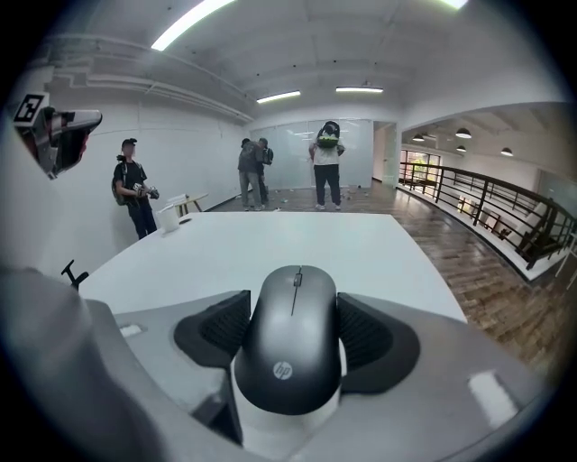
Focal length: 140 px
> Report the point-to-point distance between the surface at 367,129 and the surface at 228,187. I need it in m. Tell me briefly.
Approximately 4.39 m.
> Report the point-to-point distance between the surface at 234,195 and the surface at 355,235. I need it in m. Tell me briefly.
Approximately 4.24 m.
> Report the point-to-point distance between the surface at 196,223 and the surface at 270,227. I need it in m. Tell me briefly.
Approximately 0.31 m.
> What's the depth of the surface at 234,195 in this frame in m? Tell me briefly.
Approximately 3.90 m.
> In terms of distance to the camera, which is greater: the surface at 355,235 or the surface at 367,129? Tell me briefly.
The surface at 367,129 is more distant.
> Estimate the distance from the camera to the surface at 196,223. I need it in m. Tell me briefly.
That's 0.44 m.
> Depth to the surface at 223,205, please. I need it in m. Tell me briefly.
3.40 m or so.
